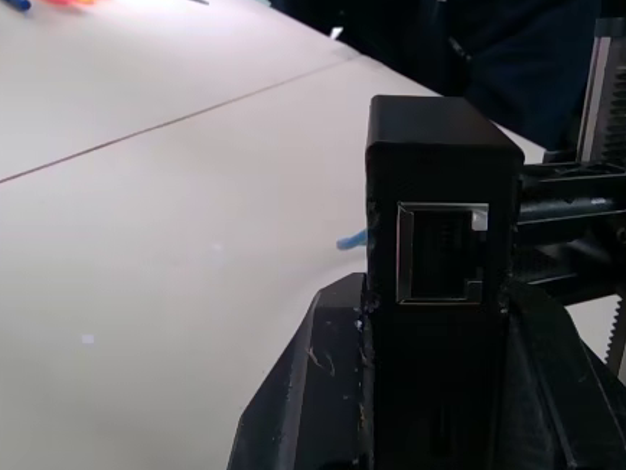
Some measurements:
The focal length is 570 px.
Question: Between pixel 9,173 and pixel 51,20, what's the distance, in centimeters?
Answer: 21.4 cm

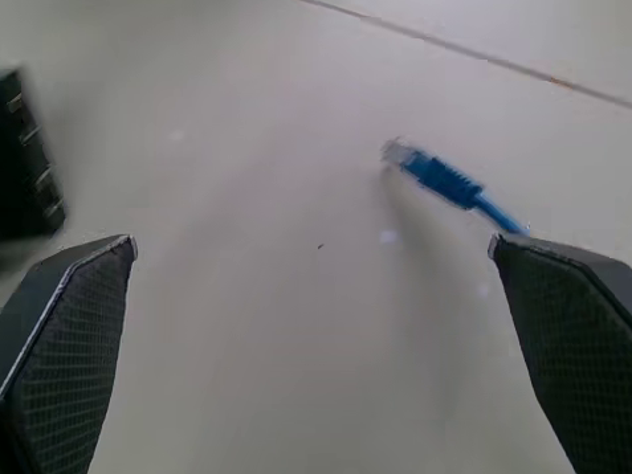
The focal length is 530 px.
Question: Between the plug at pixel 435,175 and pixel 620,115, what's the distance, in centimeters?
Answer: 8.4 cm

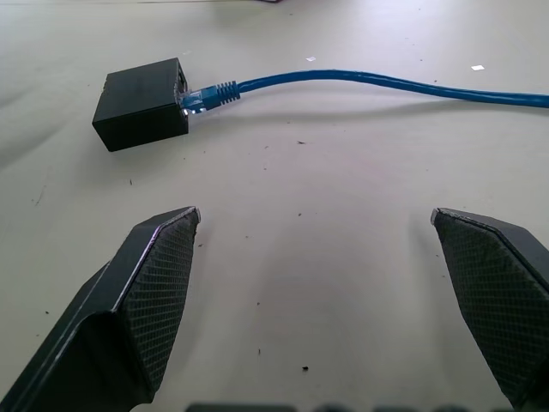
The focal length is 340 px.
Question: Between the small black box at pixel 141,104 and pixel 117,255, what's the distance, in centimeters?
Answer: 11.3 cm

